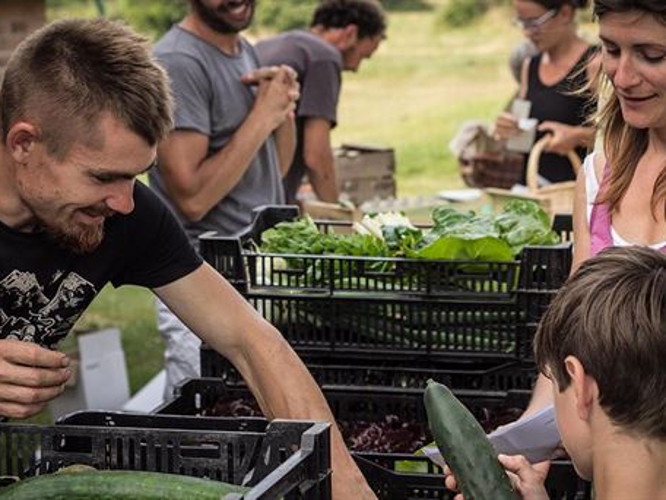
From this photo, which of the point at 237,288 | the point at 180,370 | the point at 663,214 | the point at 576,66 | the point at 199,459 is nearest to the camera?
the point at 199,459

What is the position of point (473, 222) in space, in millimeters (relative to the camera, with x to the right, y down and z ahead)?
(425, -81, 4276)

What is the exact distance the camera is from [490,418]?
3.86 metres

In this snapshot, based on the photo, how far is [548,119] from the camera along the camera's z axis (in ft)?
23.6

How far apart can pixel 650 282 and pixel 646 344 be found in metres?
0.12

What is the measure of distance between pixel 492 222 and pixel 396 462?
3.31ft

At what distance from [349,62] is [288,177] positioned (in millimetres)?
1072

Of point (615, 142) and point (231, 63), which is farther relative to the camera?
point (231, 63)

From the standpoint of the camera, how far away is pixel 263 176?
5739 mm

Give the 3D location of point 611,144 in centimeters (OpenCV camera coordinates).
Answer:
(67, -25, 340)

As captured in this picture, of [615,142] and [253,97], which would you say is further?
[253,97]

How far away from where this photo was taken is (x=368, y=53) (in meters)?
7.75

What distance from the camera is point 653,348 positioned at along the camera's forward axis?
245 cm

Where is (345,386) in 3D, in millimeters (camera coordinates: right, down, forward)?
(35, 388, 4028)

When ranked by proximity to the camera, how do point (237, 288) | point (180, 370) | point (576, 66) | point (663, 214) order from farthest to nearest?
1. point (576, 66)
2. point (180, 370)
3. point (237, 288)
4. point (663, 214)

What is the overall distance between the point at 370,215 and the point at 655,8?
66.7 inches

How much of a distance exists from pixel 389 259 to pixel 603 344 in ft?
5.19

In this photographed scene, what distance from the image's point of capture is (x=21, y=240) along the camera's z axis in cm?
317

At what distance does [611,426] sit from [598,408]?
39 mm

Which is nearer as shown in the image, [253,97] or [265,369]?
[265,369]

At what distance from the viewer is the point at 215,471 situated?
2.69m

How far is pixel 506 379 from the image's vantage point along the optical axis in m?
4.04

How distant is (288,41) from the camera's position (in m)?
6.71
